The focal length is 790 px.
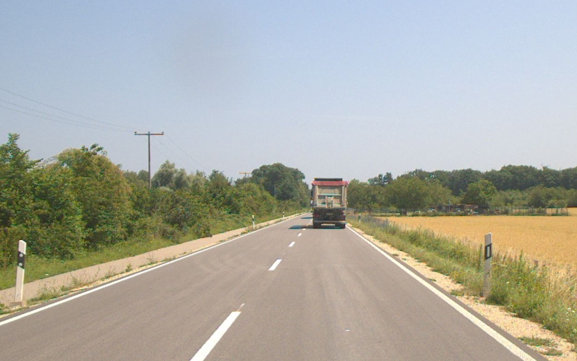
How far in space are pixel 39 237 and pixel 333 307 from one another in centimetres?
1731

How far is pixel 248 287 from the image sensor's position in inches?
606

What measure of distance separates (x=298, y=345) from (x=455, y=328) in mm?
2401

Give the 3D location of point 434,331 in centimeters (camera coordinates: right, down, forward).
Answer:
(185, 182, 984)

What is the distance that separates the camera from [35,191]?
2865 cm

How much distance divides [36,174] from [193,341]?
21361 mm

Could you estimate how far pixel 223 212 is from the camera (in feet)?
256

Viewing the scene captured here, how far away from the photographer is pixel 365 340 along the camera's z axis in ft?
30.0

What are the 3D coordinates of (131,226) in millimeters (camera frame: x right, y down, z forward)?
(-7412, 2056, 37767)

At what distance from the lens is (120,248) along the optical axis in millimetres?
32059

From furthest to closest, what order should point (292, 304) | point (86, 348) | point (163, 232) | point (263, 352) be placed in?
point (163, 232) → point (292, 304) → point (86, 348) → point (263, 352)

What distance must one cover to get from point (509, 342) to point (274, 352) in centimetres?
282

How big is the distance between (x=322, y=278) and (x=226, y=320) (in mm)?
6706

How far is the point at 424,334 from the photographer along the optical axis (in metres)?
9.54

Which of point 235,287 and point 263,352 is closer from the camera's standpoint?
point 263,352

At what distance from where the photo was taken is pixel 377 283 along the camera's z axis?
1623 centimetres

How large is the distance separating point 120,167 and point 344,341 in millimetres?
27803

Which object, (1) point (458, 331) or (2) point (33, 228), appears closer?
(1) point (458, 331)

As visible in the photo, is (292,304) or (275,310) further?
(292,304)

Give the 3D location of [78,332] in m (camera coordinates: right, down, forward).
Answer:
(-2.75, 1.90, 10.45)

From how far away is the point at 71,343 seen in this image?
954 cm

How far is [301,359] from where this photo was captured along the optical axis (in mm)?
8087

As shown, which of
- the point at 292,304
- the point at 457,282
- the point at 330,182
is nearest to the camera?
the point at 292,304
